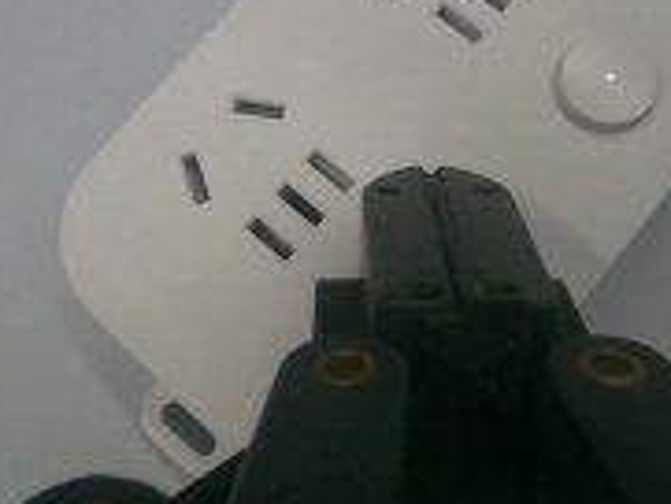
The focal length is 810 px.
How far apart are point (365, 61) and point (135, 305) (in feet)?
0.151

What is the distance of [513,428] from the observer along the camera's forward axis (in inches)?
3.00

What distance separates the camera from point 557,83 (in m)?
0.109

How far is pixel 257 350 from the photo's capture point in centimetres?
10.7

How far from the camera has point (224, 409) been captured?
10.6 cm

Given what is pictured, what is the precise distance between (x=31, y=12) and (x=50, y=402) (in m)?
0.072

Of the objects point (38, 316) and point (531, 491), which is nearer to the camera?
point (531, 491)

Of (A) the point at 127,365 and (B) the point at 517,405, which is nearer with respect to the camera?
(B) the point at 517,405

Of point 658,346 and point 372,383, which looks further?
point 658,346

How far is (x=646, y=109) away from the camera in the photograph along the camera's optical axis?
10.8 centimetres

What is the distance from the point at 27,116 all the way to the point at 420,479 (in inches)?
4.16

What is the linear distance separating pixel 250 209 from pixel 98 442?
0.182 feet

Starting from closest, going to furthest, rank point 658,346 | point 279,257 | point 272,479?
point 272,479, point 279,257, point 658,346

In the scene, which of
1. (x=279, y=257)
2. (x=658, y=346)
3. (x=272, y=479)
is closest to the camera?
(x=272, y=479)

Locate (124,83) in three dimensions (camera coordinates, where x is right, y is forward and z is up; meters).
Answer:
(-0.039, 0.146, 0.031)

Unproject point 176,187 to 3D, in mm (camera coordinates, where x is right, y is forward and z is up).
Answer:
(-22, 111, 9)

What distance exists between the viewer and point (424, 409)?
0.247 ft

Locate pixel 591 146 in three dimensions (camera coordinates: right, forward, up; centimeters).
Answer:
(3.5, 11.0, 1.5)

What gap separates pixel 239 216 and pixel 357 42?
0.098ft

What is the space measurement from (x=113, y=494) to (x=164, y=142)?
60mm

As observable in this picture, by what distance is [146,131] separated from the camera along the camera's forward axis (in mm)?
112

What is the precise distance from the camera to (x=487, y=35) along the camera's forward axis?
0.111 m

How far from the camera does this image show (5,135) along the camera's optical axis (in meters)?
0.147
